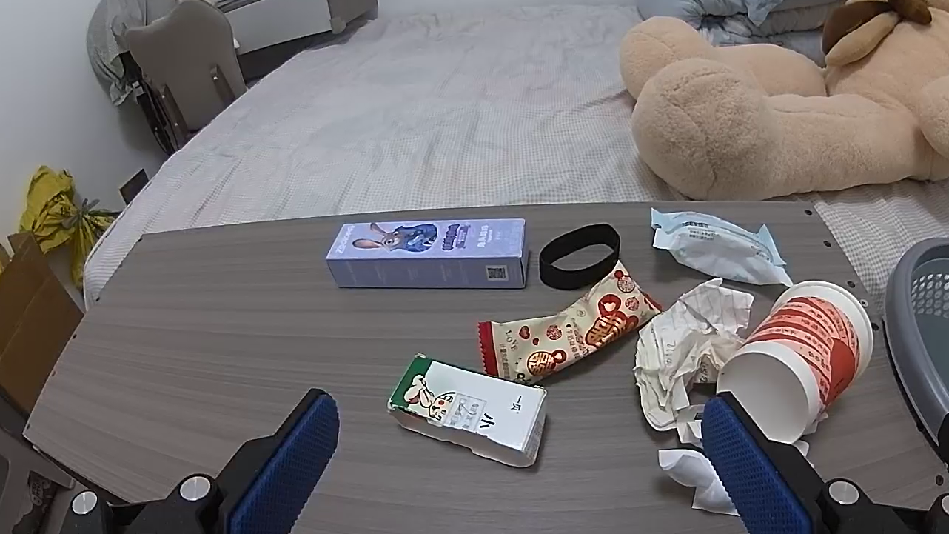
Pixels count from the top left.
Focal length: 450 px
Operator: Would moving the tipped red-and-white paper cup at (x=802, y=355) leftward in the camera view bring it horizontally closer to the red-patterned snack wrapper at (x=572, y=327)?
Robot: Yes
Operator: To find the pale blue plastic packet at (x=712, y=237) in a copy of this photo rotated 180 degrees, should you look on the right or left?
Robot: Left
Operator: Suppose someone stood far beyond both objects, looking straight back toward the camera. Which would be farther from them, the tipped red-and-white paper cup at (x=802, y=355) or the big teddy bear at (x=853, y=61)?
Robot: The tipped red-and-white paper cup
